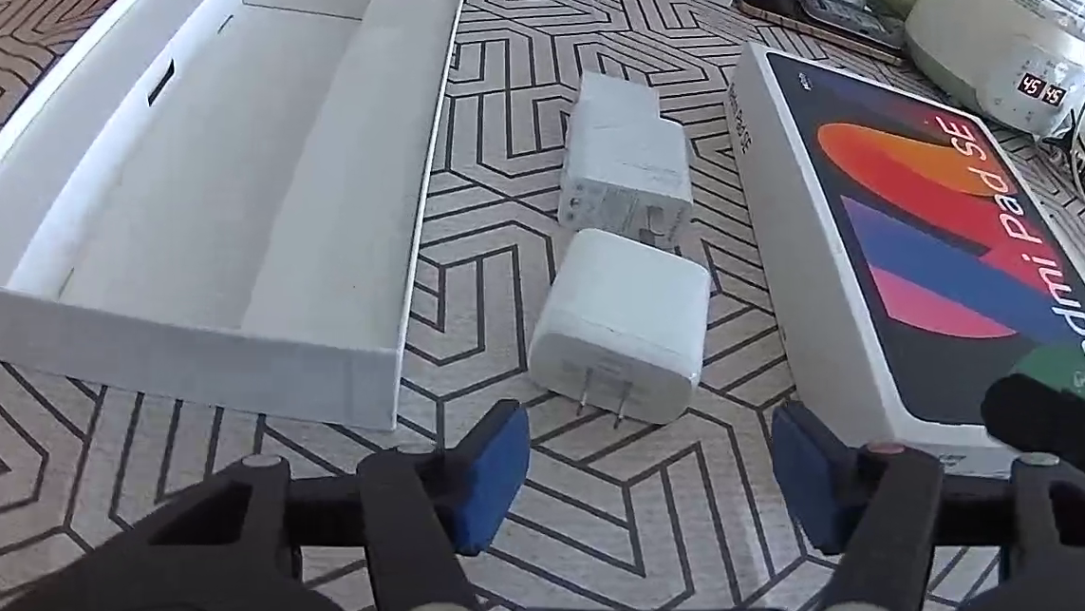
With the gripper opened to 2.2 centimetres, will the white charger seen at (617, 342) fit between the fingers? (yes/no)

no

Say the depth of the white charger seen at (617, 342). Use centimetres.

about 21.3 centimetres

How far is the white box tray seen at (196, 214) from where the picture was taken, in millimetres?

about 228 millimetres

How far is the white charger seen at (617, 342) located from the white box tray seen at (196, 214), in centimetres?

about 16.6 centimetres

